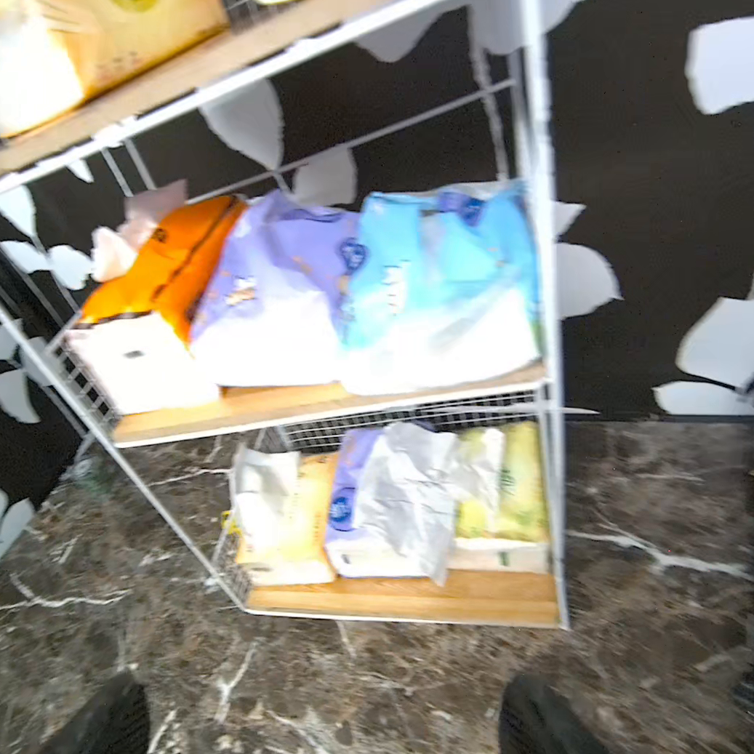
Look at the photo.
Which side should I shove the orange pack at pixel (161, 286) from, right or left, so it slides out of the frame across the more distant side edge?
left

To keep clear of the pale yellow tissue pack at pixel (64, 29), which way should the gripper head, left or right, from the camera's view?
right

